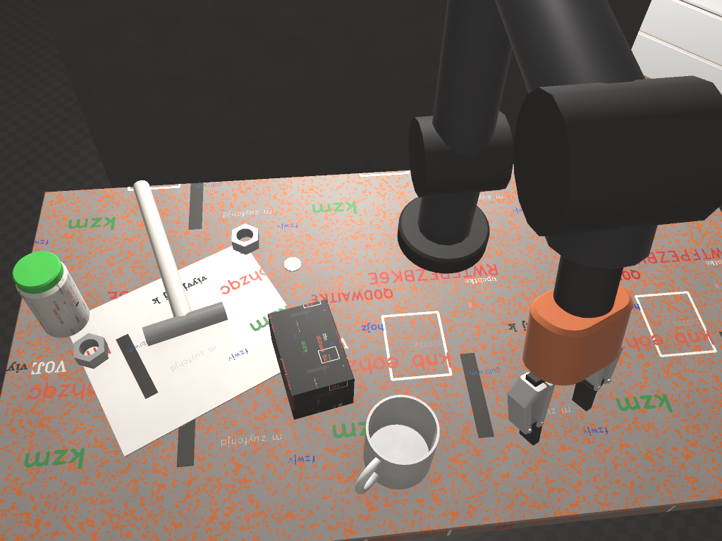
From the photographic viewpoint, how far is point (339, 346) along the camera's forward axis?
2.768 feet

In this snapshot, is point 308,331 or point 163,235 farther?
point 163,235

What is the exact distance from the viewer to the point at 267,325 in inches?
36.91

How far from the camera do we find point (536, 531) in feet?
4.576

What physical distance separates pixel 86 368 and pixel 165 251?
0.197 meters

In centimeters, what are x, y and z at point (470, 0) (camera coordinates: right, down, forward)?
(11.3, -27.8, 69.5)

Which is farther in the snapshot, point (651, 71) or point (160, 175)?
point (651, 71)

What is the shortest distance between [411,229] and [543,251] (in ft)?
0.686

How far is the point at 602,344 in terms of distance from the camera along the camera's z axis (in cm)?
55.8

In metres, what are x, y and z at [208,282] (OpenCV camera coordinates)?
(-0.221, 0.018, 0.977)

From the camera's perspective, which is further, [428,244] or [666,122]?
[428,244]

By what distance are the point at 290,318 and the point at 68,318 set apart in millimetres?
293

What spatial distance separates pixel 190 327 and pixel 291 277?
165mm

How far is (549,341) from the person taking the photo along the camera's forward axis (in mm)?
546

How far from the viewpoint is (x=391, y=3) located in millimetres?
1219

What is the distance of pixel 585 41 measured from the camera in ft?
1.601

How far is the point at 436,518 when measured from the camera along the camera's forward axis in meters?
0.793
